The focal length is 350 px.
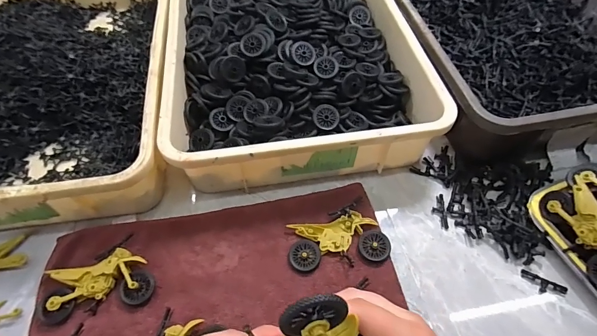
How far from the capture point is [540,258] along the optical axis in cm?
42.1

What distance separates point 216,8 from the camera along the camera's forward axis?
61.7 centimetres

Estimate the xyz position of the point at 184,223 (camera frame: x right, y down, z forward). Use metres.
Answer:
(-0.144, 0.071, 0.445)

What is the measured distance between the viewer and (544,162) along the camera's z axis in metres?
0.50

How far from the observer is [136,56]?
1.804 ft

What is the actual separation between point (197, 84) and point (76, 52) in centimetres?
19.9

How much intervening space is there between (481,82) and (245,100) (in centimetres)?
36.3

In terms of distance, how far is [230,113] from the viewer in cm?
50.3

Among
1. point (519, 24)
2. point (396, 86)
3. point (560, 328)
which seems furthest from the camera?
point (519, 24)

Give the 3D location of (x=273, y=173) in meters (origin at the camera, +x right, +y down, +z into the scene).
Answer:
(-0.032, 0.007, 0.455)

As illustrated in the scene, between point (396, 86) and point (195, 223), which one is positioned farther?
point (396, 86)

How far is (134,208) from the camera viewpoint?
44.2cm

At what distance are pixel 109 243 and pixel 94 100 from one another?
223mm

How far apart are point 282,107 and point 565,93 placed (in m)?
0.45

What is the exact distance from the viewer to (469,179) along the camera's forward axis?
0.47 meters

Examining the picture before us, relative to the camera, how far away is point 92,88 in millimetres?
521

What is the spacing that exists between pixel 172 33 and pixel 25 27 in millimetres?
265

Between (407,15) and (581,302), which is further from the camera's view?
(407,15)

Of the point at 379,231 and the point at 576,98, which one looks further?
the point at 576,98

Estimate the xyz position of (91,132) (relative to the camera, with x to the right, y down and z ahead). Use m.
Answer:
(-0.304, -0.052, 0.516)

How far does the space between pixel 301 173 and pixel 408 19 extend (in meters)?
0.30

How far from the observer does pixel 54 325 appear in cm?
37.1

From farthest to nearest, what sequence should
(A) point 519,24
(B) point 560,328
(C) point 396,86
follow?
(A) point 519,24
(C) point 396,86
(B) point 560,328
